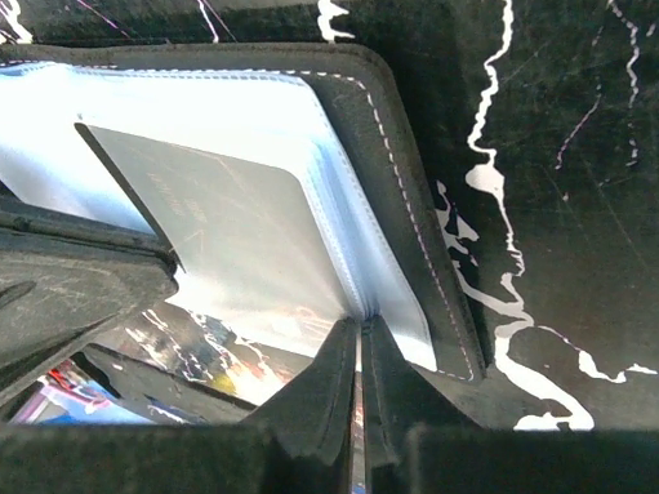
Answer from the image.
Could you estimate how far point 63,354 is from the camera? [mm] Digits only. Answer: 159
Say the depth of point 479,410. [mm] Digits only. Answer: 171
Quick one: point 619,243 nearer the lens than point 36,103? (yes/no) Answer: Yes
